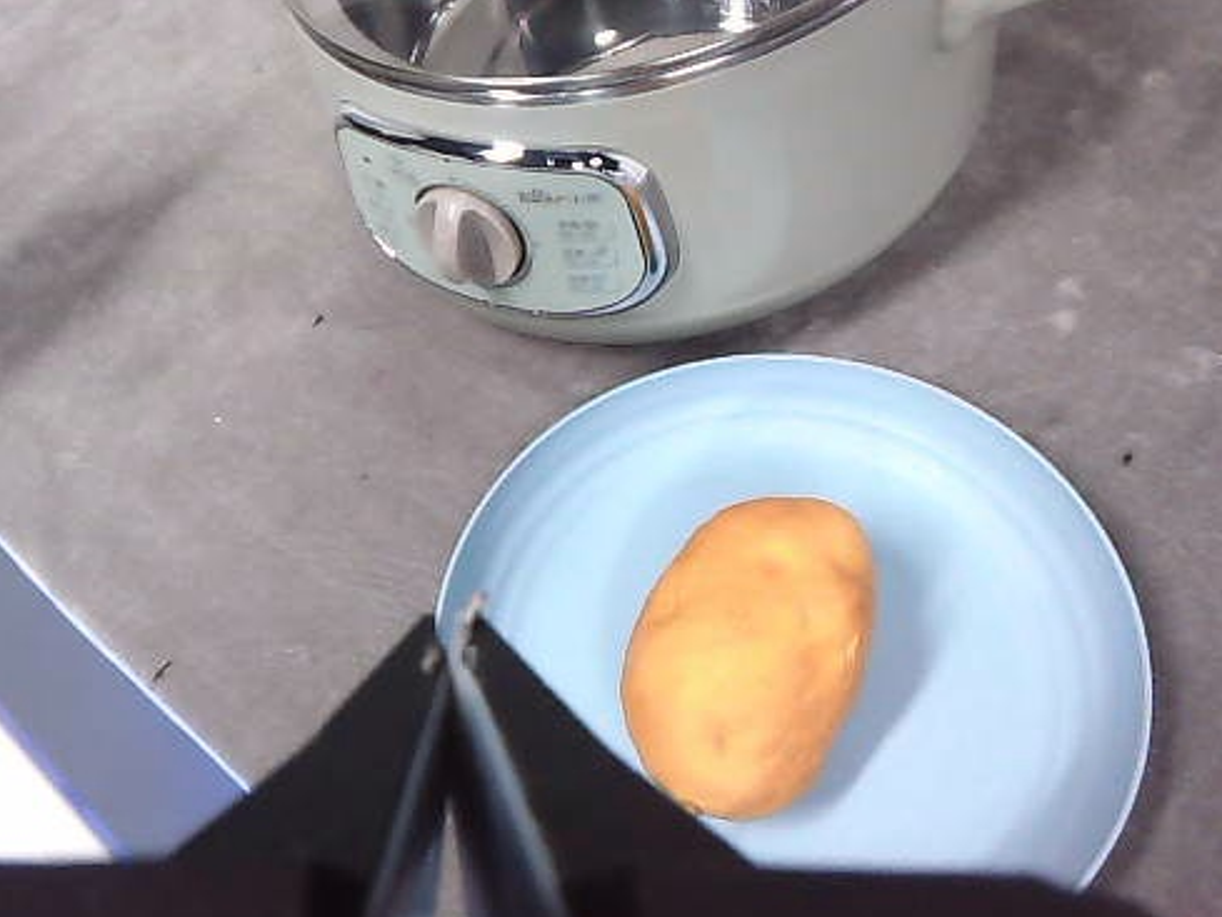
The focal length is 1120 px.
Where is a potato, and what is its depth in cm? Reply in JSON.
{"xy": [750, 640], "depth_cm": 29.1}
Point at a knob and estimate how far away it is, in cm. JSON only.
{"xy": [478, 248], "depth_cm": 36.2}
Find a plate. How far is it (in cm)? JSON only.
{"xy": [990, 753], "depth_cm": 31.8}
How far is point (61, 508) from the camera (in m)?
0.459
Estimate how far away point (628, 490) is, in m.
0.388
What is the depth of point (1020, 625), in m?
0.332
